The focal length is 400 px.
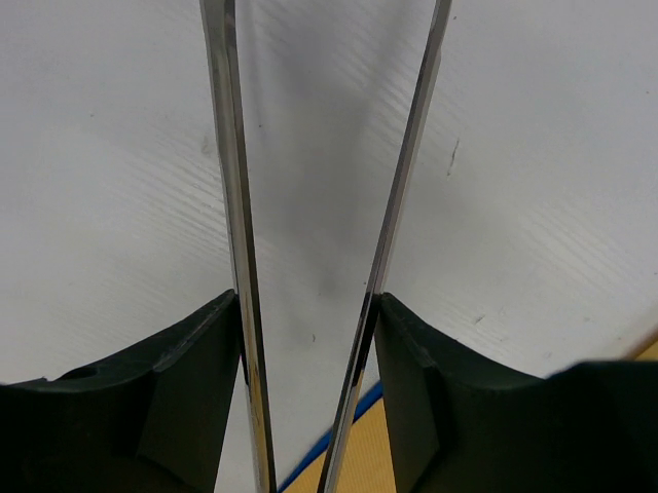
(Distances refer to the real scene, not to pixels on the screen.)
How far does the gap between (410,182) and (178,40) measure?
0.112m

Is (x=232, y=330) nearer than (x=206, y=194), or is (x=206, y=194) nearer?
(x=232, y=330)

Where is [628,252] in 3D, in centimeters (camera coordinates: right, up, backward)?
(15.3, 0.0, -20.0)

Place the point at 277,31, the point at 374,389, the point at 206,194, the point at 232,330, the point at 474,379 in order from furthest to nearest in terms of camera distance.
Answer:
the point at 374,389 → the point at 206,194 → the point at 277,31 → the point at 232,330 → the point at 474,379

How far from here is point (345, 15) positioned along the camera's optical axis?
15.4cm

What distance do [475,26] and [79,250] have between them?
0.201 meters

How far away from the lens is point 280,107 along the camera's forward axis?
167 millimetres

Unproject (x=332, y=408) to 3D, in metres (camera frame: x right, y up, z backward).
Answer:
(0.004, -0.093, -0.239)

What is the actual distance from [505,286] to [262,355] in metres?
0.135

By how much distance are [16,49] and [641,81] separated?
0.253m

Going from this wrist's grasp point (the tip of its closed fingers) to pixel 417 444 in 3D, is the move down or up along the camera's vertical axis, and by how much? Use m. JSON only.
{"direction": "down", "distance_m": 0.023}

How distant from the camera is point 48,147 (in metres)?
0.172

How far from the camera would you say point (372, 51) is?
159 millimetres

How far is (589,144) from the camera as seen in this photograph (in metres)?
0.177

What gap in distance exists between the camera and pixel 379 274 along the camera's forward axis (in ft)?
0.662

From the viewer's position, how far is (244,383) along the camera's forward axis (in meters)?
0.229

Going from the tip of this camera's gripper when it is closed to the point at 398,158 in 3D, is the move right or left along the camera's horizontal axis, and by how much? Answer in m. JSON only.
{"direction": "right", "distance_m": 0.038}

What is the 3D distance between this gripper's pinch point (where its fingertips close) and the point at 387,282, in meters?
0.067

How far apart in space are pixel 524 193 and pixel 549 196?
1.2 centimetres

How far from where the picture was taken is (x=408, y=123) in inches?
6.74

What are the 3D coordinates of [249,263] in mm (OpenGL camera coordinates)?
(-37, -5, -197)

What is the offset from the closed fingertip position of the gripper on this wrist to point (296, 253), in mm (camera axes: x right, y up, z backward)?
(-8, 17, -46)

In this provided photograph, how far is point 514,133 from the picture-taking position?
174 mm

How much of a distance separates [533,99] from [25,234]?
0.780 feet

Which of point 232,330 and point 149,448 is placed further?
point 232,330

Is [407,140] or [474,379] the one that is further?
[407,140]

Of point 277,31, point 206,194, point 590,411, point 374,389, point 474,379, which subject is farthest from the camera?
point 374,389
